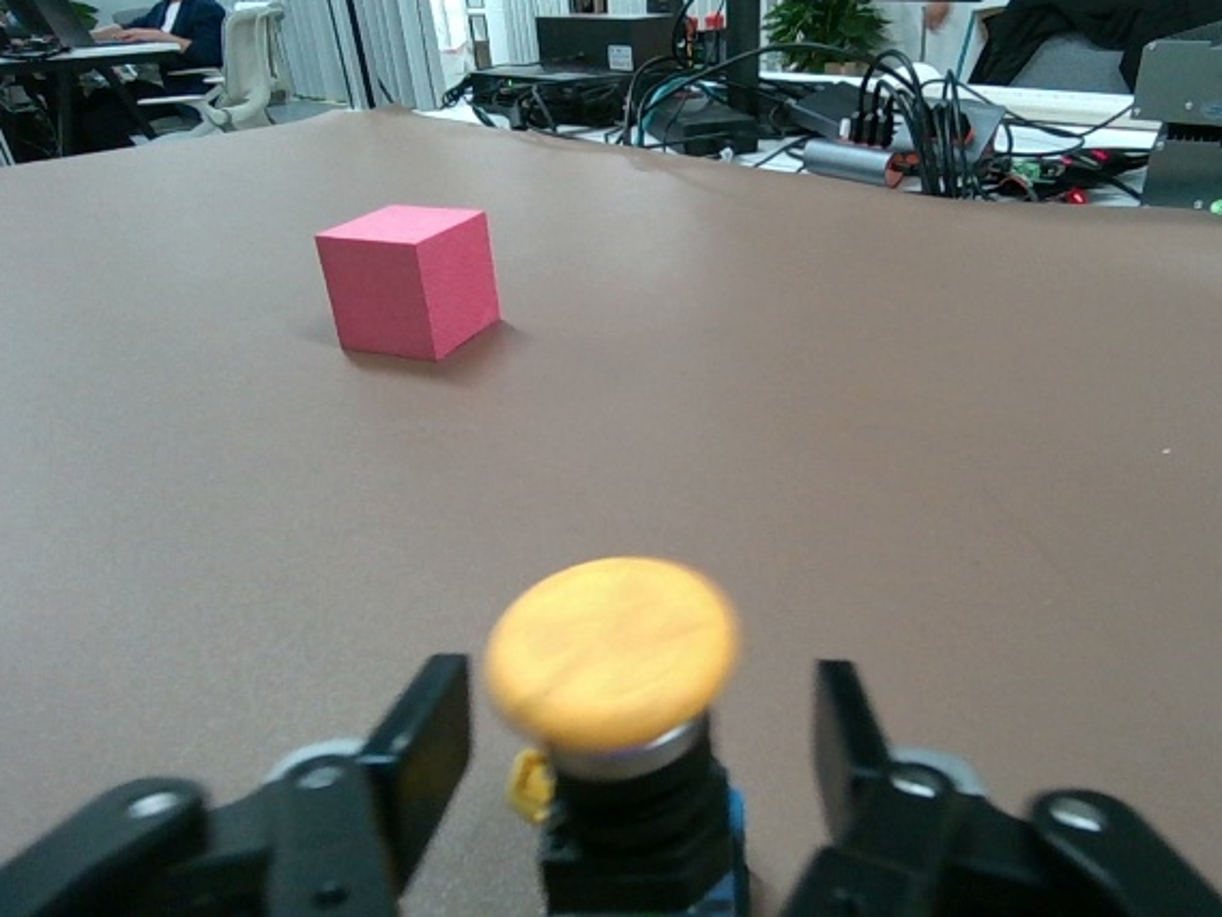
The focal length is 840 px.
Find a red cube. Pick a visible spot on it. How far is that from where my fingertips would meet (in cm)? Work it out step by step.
Where the fingertips would meet: pixel (641, 725), depth ≈ 16.4 cm
Red cube: pixel (409, 267), depth ≈ 37.9 cm
Forward = object depth - fingertip depth = 37.9 - 16.4 = 21.5 cm
Right of the fingertips ≈ -12.0 cm
Down from the fingertips ≈ -12.8 cm
Distance = sqrt(forward^2 + right^2 + down^2) = sqrt(21.5^2 + (-12.0)^2 + (-12.8)^2) = 27.8 cm
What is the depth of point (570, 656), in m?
0.113
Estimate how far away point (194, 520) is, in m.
0.288
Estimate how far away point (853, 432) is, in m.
0.328
